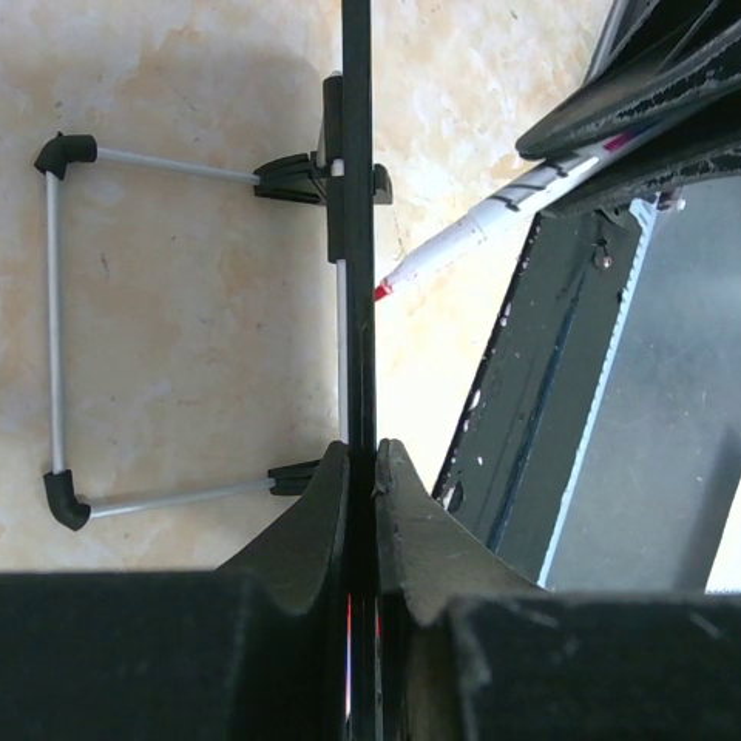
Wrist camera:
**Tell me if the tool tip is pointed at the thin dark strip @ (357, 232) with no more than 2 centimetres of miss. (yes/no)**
No.

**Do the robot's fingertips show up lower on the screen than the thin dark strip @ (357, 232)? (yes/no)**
Yes.

